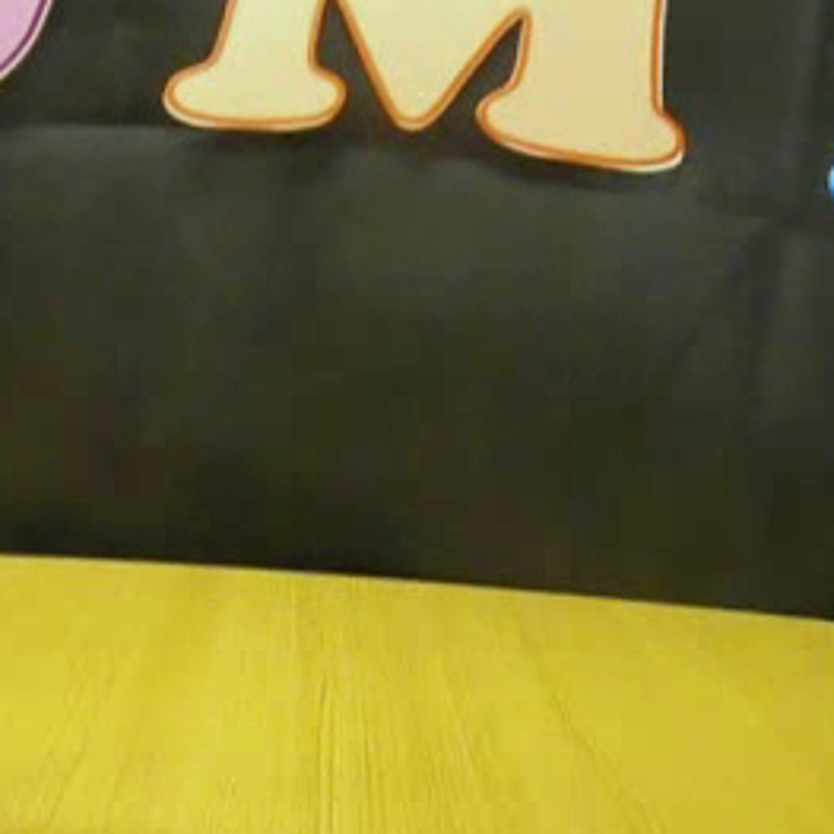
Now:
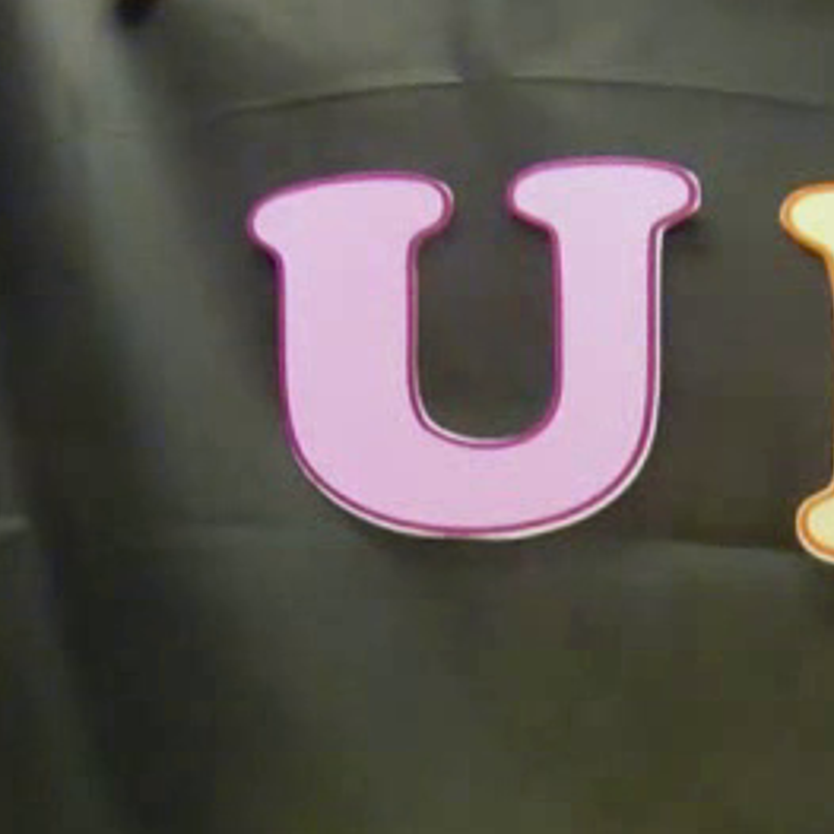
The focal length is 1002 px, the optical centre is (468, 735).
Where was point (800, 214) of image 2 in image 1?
out of view
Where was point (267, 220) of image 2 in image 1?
out of view
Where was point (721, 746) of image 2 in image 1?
[74, 326]
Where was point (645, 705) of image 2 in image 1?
[0, 286]
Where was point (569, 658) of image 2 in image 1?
out of view
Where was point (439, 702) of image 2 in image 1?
out of view
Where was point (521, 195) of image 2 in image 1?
out of view
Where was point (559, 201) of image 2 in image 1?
out of view
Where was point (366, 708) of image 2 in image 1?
out of view
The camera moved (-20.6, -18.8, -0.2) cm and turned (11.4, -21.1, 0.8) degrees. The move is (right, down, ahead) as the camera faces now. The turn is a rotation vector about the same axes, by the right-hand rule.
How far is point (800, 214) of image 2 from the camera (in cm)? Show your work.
Match in image 1: out of view, so can't triangulate
Depth ≈ 55.5 cm
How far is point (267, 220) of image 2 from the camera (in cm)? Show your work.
Match in image 1: out of view, so can't triangulate
Depth ≈ 61.9 cm
